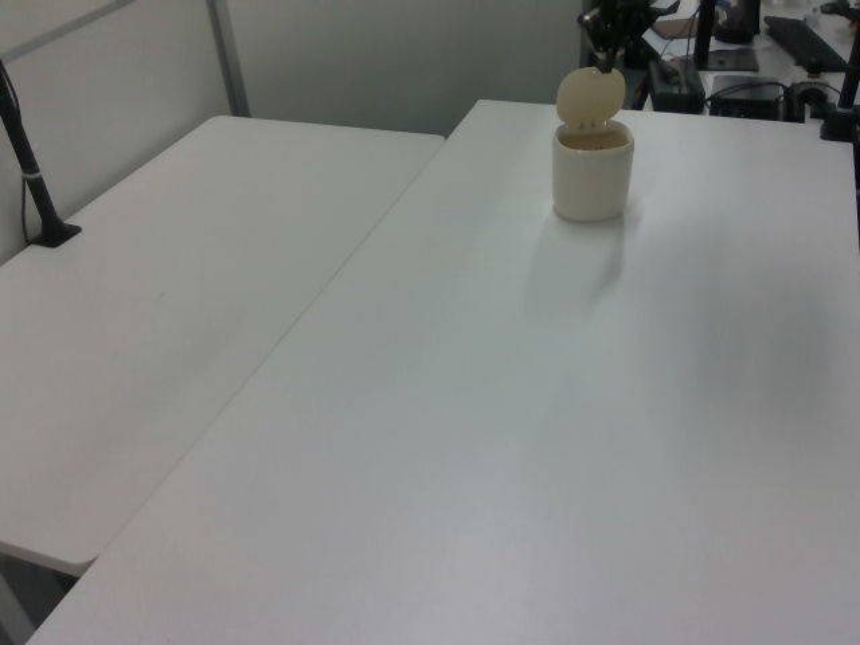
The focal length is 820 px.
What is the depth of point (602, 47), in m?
1.225
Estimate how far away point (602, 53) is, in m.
1.233
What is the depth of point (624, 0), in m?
1.142
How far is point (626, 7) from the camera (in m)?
1.179
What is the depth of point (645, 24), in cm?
121.7
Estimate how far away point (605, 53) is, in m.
1.228
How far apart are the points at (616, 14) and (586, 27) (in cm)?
4.6
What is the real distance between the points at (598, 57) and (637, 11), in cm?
8.4
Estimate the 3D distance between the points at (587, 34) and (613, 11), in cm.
4.6
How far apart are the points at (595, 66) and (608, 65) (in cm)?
1.9
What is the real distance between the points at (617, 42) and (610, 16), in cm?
5.1
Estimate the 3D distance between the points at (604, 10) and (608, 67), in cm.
10.8
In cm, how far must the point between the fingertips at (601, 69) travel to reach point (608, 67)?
1.4
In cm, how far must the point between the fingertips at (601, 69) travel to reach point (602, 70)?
1.5
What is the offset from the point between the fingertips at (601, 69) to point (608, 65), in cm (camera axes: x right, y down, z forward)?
0.8, -0.2, -1.3
